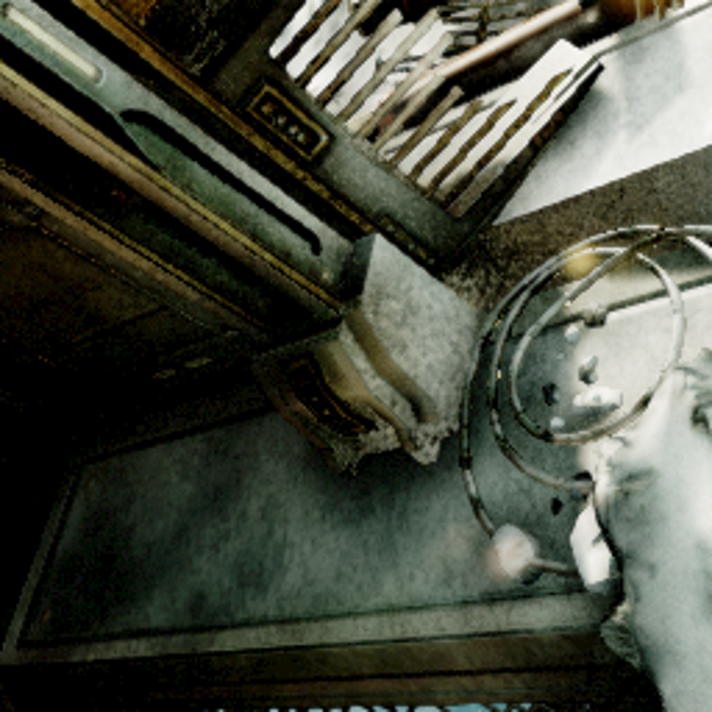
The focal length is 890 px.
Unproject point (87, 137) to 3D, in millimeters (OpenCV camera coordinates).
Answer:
(-481, -410, 1860)

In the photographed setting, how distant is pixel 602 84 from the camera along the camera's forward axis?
2.57 meters

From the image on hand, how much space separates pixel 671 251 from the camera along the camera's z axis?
6.83ft

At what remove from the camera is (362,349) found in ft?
7.32

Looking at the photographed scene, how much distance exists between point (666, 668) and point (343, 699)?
1.04m

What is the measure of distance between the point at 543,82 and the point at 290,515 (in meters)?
1.49

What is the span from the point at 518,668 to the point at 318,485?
902mm

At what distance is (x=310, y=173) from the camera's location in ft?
7.78

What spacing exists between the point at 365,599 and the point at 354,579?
0.08m

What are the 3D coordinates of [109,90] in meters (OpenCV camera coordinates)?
(-0.46, -0.52, 1.92)

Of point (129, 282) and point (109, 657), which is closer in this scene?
point (129, 282)

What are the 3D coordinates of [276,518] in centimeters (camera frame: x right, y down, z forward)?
(-21, 48, 271)

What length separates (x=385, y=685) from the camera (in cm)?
222

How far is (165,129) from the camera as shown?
1.93 metres

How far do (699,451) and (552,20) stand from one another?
1773mm

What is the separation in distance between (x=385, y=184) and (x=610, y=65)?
2.61ft

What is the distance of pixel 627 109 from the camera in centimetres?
244

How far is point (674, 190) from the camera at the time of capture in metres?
2.17

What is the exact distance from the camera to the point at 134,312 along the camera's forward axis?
2935 mm
